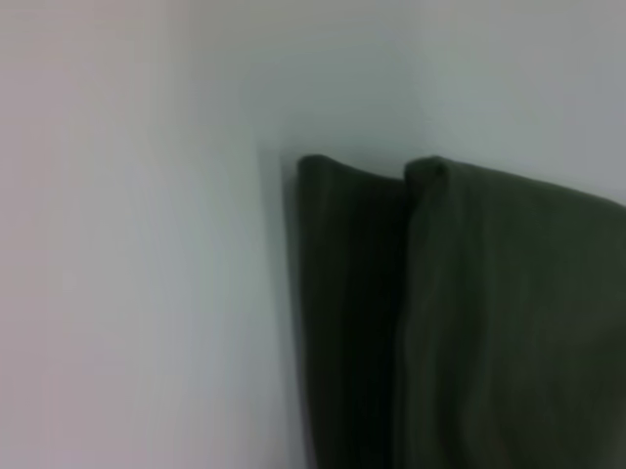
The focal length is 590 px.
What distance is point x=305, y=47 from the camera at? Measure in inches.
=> That's 9.1 inches.
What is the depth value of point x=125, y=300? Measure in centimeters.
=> Somewhere near 17.1 centimeters.
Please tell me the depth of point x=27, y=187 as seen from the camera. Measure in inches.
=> Close to 6.5 inches.
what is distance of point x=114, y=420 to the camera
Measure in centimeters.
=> Roughly 16.1 centimeters.
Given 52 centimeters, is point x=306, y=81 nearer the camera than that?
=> yes
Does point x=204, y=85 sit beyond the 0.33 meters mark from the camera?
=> no
